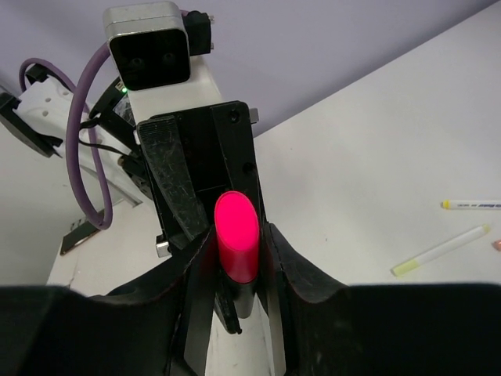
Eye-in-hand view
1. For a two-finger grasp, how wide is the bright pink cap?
1.6 centimeters
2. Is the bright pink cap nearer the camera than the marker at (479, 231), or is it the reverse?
the bright pink cap
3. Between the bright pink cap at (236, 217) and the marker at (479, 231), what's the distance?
37.6 centimeters
